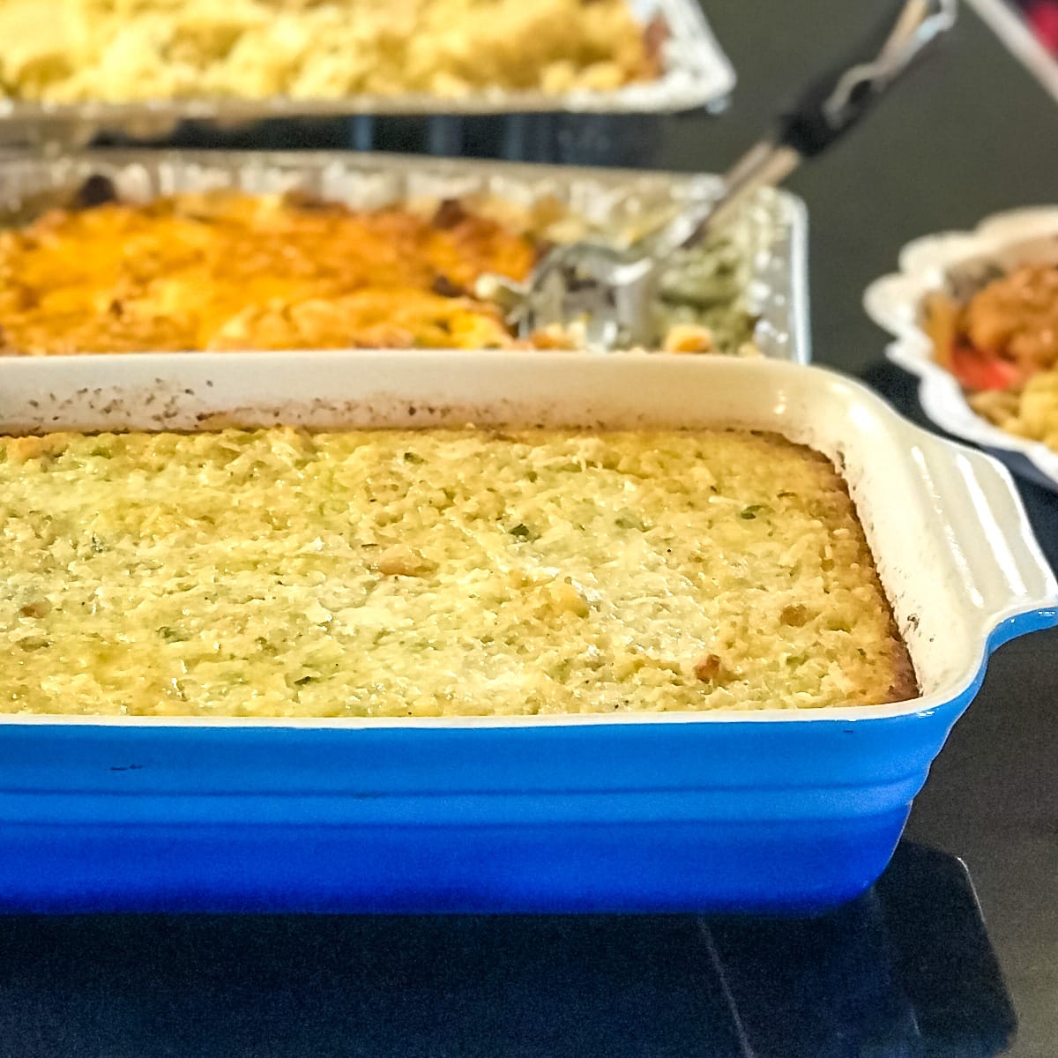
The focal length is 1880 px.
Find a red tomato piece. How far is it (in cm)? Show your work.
Location: (982, 370)
Opposite edges: (951, 361), (1020, 381)
Apparent size = √((1020 − 951)² + (381 − 361)²) = 72 px
True size ≈ 3.3 cm
Depth = focal length × true size / apparent size = 1880 × 3.3 / 72 = 86.2 cm
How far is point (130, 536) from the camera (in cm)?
66.0
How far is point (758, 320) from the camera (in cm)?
85.8
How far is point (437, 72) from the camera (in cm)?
98.7
